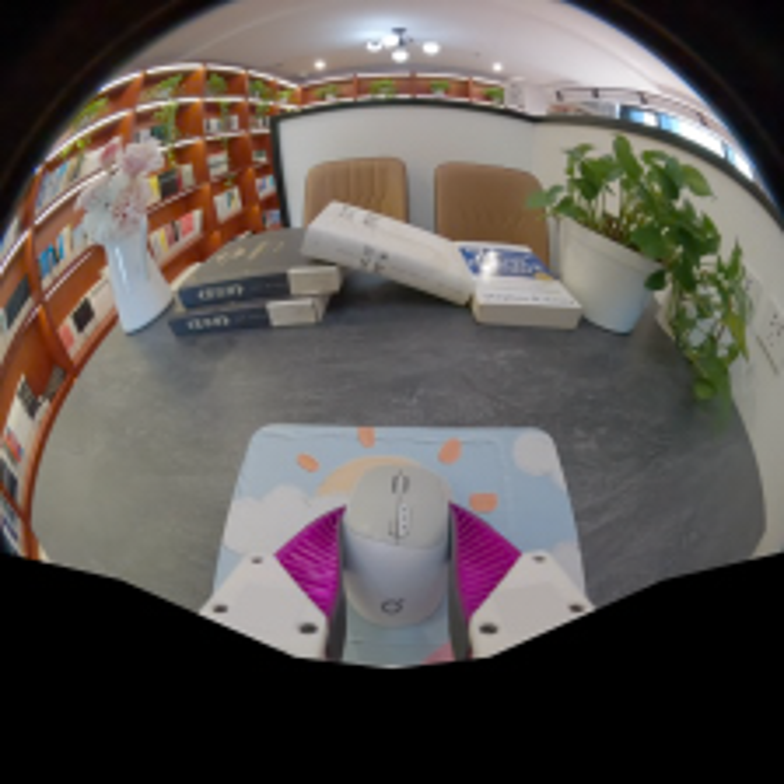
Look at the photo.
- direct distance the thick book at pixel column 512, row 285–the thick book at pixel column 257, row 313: 13 in
